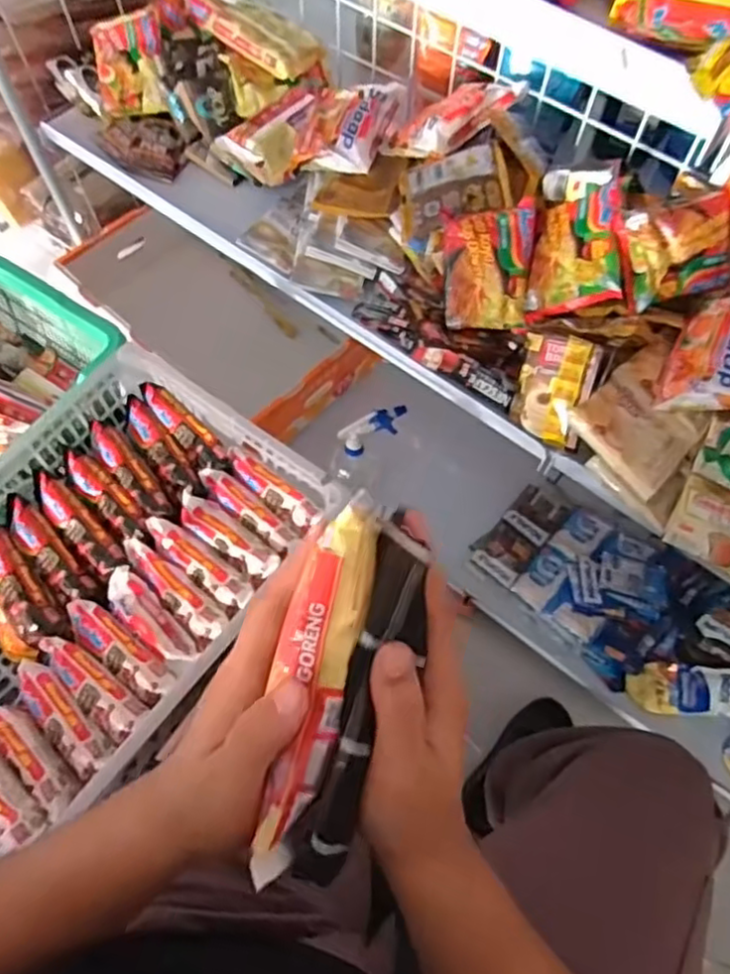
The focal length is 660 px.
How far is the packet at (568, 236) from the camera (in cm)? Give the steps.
Endpoints: (568, 176), (569, 314)
Actual size: about 14.6 cm
Apparent size = sqrt((569 - 568)^2 + (314 - 176)^2) = 138 px
Distance from the camera = focal length * actual size / apparent size = 660 * 14.6 / 138 = 69.8 cm
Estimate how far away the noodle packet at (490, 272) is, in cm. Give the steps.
Endpoints: (489, 211), (489, 331)
Actual size: about 13.0 cm
Apparent size = 331 - 211 = 120 px
Distance from the camera = focal length * actual size / apparent size = 660 * 13.0 / 120 = 71.5 cm
